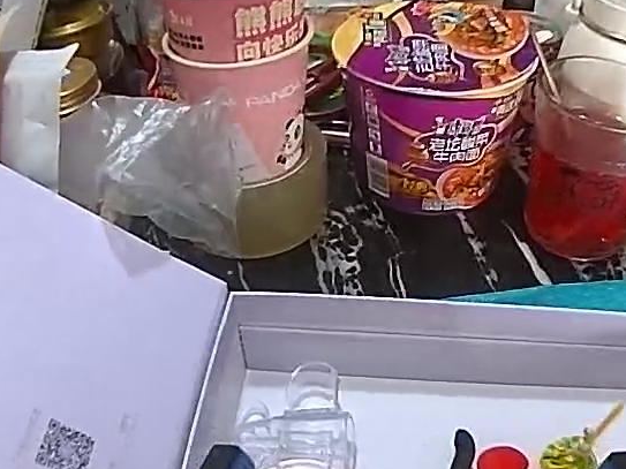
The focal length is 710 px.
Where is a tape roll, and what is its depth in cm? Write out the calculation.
Position in the image: (284, 212)
Edge pixels: (233, 255), (328, 164)
Size in the image = sqrt((328 - 233)^2 + (255 - 164)^2) = 132 px
True size ≈ 8.5 cm
Distance from the camera = focal length * true size / size in the image = 710 * 8.5 / 132 = 45.7 cm
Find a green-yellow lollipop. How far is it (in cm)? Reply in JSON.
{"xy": [566, 460], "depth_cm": 30.1}
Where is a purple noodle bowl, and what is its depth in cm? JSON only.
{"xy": [439, 108], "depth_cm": 40.7}
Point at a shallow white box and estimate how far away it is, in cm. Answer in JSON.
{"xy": [468, 318], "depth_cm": 32.7}
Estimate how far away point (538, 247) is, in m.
0.46
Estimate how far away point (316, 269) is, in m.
0.43
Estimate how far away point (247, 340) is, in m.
0.34
